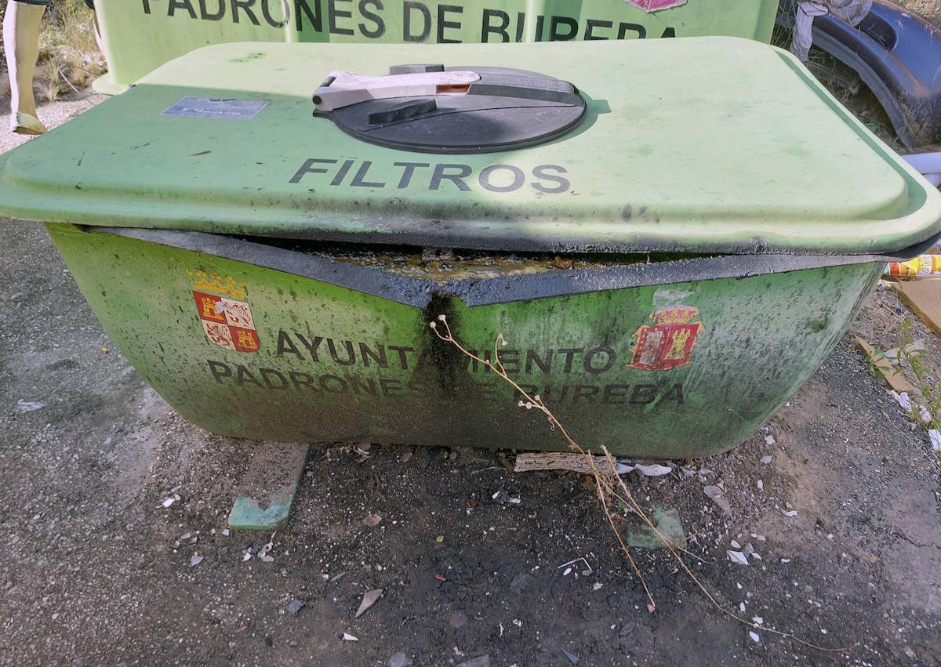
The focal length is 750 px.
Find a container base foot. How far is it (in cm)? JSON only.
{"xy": [269, 487], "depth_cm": 129.6}
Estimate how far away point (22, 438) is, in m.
1.40
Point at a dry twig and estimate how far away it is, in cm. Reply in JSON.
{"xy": [608, 484], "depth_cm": 127.5}
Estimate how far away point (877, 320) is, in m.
1.76
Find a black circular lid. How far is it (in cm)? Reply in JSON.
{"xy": [466, 112], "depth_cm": 104.6}
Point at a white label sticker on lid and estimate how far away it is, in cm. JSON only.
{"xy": [216, 108], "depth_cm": 107.1}
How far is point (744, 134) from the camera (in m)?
1.01
